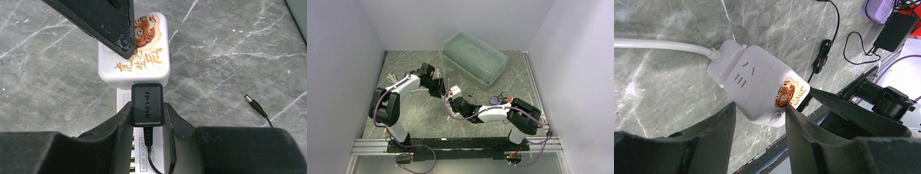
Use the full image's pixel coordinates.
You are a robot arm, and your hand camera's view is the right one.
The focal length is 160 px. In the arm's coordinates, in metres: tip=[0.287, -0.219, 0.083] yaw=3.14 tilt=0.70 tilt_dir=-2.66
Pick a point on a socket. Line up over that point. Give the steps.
Socket: at (753, 82)
Where the gripper would land: (760, 106)
Offset right in the picture ≈ -0.005 m
Offset up in the picture ≈ 0.029 m
Picture right, in the arm's axes = (cos(yaw), sin(yaw)) = (cos(3.14), sin(3.14)) = (-1.000, 0.002)
Picture up, in the arm's axes = (-sin(yaw), cos(yaw)) = (-0.002, -1.000)
Move = offset right · picture right + offset up · picture up = -0.005 · (-1.000, 0.002) + 0.029 · (-0.002, -1.000) = (0.005, -0.029) m
New position = tip + move = (0.287, -0.219) + (0.005, -0.029) = (0.292, -0.248) m
Length of the move = √(0.005² + (-0.029)²) = 0.029 m
Already lined up (within 0.02 m)? 0.029 ≥ 0.02, so no
